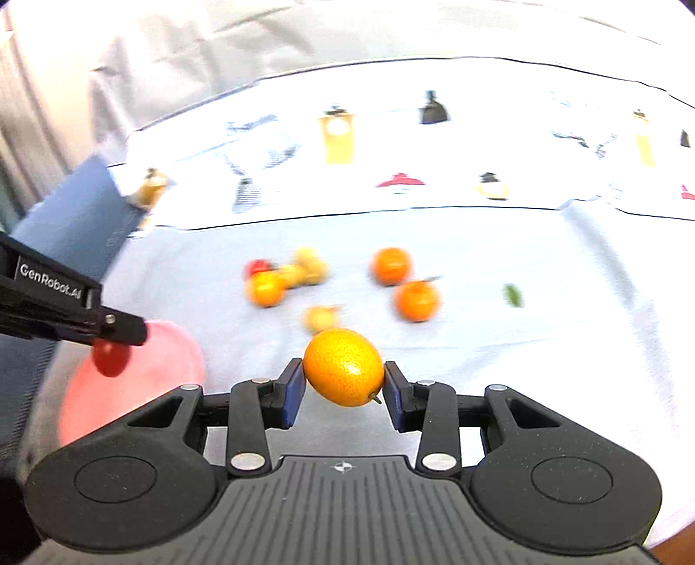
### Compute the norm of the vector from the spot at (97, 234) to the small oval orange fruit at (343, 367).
~53 cm

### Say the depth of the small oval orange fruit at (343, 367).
~12 cm

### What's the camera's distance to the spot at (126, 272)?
~42 cm

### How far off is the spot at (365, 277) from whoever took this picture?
~35 cm

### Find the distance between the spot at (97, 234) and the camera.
~42 cm

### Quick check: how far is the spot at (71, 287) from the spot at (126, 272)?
~41 cm

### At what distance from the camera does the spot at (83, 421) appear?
~25 cm

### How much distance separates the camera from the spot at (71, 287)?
~8 cm

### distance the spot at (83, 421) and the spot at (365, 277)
~36 cm

